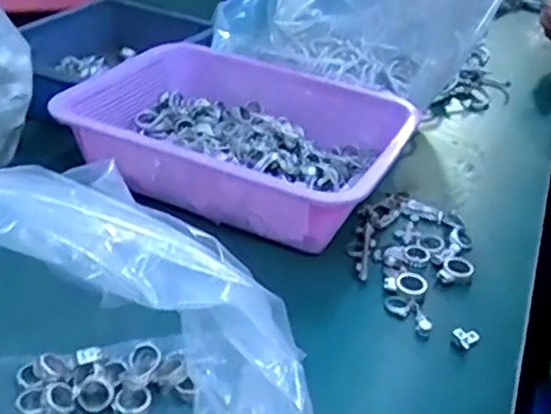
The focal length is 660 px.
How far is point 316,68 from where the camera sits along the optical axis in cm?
73.1

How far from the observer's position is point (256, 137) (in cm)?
65.9

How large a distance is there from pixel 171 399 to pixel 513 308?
27.9 centimetres

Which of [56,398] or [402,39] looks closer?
[56,398]

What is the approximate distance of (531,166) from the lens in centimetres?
73.7

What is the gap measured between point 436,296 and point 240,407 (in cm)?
23.3

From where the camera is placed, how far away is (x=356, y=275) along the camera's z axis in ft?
1.80

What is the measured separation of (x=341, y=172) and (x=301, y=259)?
0.384 feet

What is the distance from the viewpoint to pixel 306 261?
1.880 feet

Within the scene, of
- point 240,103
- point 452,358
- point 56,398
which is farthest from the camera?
point 240,103

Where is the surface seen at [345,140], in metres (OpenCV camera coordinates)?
(0.074, -0.070, 0.697)

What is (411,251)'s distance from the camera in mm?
580

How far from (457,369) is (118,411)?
24.4 cm

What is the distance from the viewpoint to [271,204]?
0.55 metres

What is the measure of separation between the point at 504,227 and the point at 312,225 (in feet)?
0.72

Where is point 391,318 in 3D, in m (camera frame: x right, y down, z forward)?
(0.092, 0.088, 0.519)

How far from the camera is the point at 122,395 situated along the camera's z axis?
1.386ft

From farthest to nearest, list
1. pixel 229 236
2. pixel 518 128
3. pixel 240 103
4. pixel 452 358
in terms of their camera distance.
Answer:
1. pixel 518 128
2. pixel 240 103
3. pixel 229 236
4. pixel 452 358

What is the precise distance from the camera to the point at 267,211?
55.6cm

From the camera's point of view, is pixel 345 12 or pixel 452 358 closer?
pixel 452 358

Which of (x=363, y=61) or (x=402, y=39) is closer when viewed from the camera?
(x=363, y=61)

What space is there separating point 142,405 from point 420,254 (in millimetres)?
276

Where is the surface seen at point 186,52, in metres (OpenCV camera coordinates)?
(-0.098, -0.169, 0.730)
